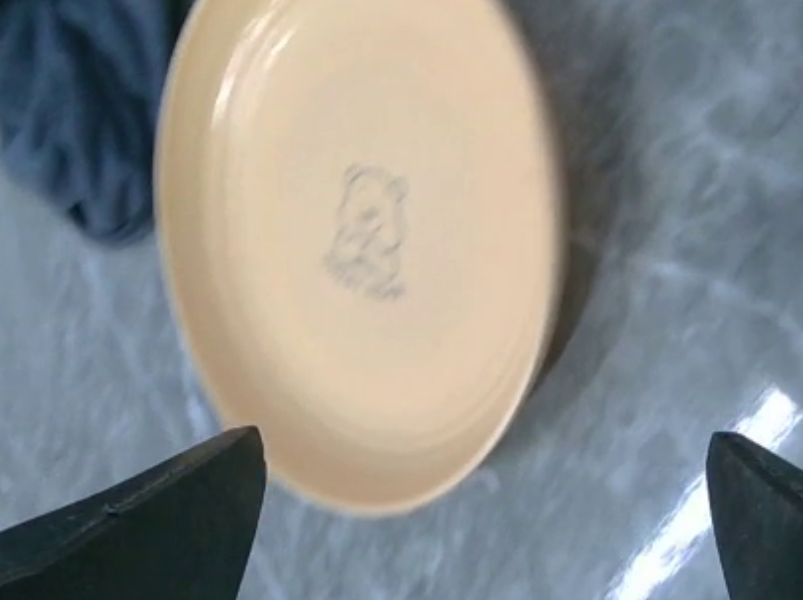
Query: In gripper-forward terms, how far away is the large tan-yellow plate near (357, 202) from the tips (centimetres)?
Result: To be level with the large tan-yellow plate near (357, 202), the gripper must still advance 13.9 cm.
Query: Euclidean distance, fingertips → the dark cloth near (40, 44) (centimetres)?
Result: The Euclidean distance from the gripper fingertips to the dark cloth near (40, 44) is 32.3 cm.
Query: How much lateral travel brings the tool tip in line with the large tan-yellow plate near (357, 202) (centimetres)?
Result: The left/right gap between the gripper fingers and the large tan-yellow plate near (357, 202) measures 5.0 cm to the left.
